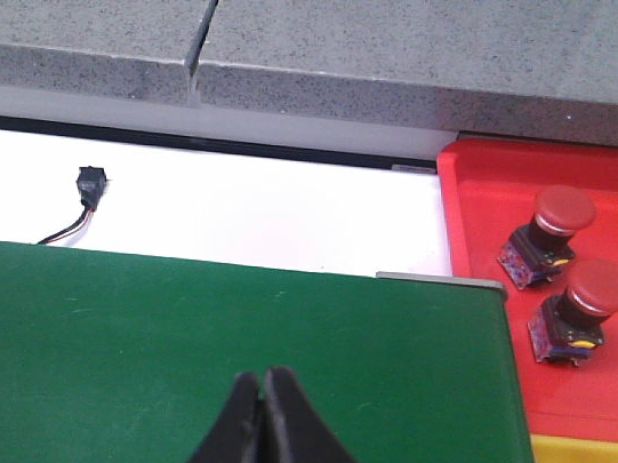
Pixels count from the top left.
From the end effector fingertips to the red plastic tray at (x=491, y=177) it is 43 centimetres.
